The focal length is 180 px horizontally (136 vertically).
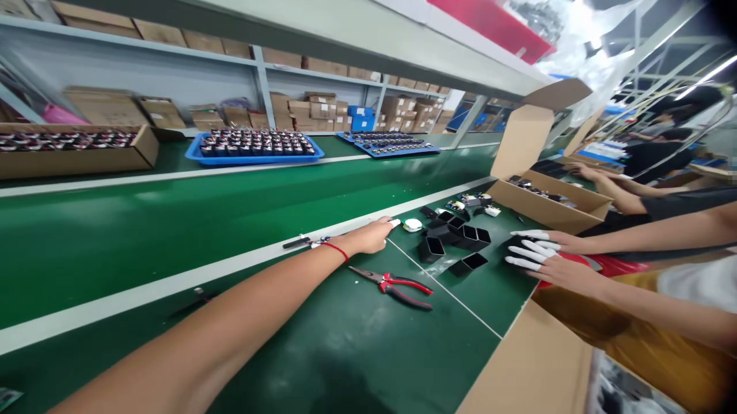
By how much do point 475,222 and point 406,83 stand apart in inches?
164.61

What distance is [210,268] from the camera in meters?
0.308

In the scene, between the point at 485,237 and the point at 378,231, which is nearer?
the point at 378,231

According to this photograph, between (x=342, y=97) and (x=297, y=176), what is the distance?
128.03 inches

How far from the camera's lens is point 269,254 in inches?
13.36

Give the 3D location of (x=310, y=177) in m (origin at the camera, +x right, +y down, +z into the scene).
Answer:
(-0.193, -0.132, 0.635)

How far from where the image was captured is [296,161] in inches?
26.99

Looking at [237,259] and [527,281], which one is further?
[527,281]

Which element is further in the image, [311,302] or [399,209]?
[399,209]

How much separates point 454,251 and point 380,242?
0.224 metres

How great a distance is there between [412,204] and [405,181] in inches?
7.16

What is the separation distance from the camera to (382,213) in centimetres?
51.1

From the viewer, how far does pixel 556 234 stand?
0.427 m

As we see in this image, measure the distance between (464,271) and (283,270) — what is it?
1.213 ft

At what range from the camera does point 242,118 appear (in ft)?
8.031

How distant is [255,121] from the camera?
2471 mm

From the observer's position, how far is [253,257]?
0.334 meters

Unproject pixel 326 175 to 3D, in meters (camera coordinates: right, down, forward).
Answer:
(-0.142, -0.146, 0.660)

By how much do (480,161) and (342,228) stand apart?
1.512 m

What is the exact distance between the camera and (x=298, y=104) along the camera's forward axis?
2584mm

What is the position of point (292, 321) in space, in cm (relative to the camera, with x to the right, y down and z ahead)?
(-11.3, 23.8, 28.0)
